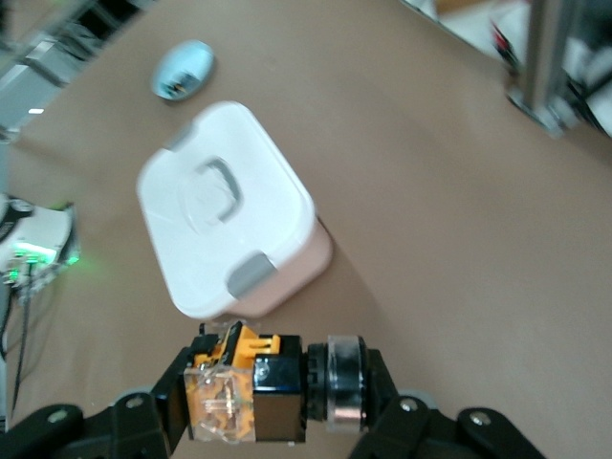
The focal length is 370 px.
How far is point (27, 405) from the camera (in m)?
0.77
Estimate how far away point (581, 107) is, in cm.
49.9
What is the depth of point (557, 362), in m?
0.43
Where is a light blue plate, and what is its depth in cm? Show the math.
Position in the image: (184, 69)
Edge pixels: (169, 100), (198, 41)
Size in pixels = √((198 − 169)² + (100 − 41)²) = 66 px
Physical size ≈ 16.8 cm
Distance from the camera = focal length × physical size / size in pixels = 370 × 16.8 / 66 = 94.2 cm
